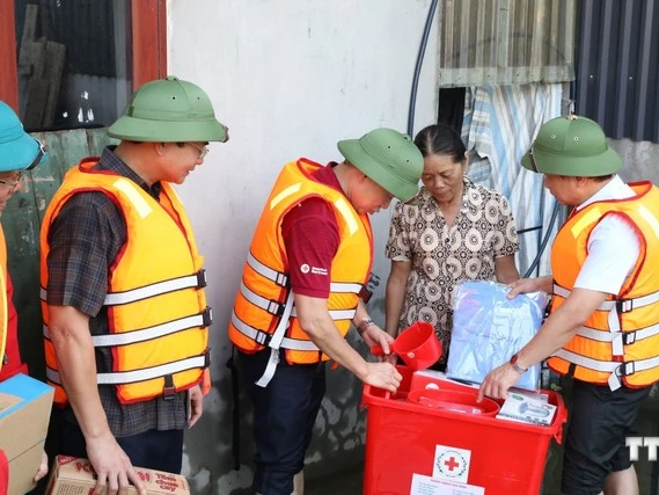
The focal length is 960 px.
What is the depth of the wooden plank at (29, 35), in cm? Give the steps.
Edges: (32, 4), (23, 75)
True span ≈ 23.9 cm
Span in pixels = sqrt((32 - 23)^2 + (75 - 4)^2) = 72 px
Distance = focal length * true span / span in pixels = 960 * 23.9 / 72 = 318.7 cm
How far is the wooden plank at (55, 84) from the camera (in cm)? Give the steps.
Edges: (56, 42), (51, 128)
True span ≈ 29.6 cm
Span in pixels = sqrt((56 - 51)^2 + (128 - 42)^2) = 86 px
Distance = focal length * true span / span in pixels = 960 * 29.6 / 86 = 330.4 cm
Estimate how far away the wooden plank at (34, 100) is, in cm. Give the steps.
Edges: (39, 77), (32, 131)
True span ≈ 18.3 cm
Span in pixels = sqrt((39 - 32)^2 + (131 - 77)^2) = 54 px
Distance = focal length * true span / span in pixels = 960 * 18.3 / 54 = 325.3 cm
